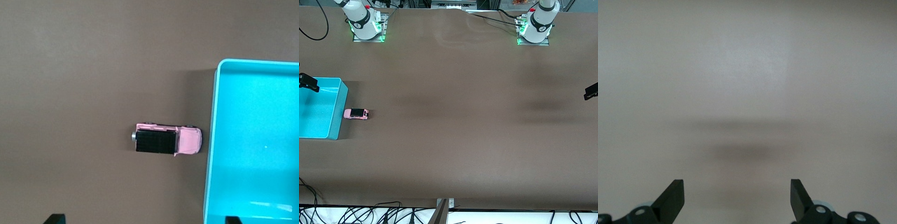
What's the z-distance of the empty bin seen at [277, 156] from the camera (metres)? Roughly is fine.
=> I'd say 0.48 m.
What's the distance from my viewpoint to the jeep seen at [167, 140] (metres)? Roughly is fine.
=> Roughly 0.47 m.
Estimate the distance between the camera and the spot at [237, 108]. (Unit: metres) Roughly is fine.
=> I'd estimate 0.47 m.
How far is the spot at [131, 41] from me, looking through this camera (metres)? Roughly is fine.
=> It's 0.48 m away.
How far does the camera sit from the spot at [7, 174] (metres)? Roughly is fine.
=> Maybe 0.54 m.
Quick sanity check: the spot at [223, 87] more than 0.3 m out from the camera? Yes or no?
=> yes
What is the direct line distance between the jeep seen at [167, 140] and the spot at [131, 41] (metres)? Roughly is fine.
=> I get 0.18 m.
